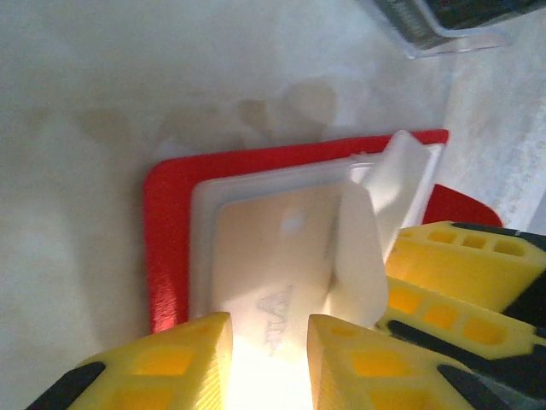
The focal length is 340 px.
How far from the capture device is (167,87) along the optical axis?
7.0 cm

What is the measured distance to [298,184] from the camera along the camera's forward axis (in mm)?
98

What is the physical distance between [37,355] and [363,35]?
12.1 cm

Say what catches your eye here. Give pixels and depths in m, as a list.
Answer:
- pale pocket [273,239]: 0.099 m

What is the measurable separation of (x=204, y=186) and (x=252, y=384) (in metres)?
0.086

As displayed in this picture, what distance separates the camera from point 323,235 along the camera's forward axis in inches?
4.49

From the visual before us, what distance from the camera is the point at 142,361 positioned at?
6.8cm

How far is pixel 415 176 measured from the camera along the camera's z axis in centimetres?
12.8

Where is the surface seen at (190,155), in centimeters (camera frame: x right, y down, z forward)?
(-1.8, -1.2, 7.9)

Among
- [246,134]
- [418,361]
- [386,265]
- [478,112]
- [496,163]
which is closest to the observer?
[418,361]

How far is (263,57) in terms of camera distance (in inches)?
3.25

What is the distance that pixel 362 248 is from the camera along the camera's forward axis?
0.114m

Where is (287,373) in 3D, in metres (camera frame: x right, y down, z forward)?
(0.009, 0.069, 0.139)

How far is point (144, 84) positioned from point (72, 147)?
0.72 inches

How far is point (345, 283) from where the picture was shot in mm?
122

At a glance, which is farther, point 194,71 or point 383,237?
point 383,237

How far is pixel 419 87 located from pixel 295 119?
0.238ft

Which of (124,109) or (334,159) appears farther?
(334,159)
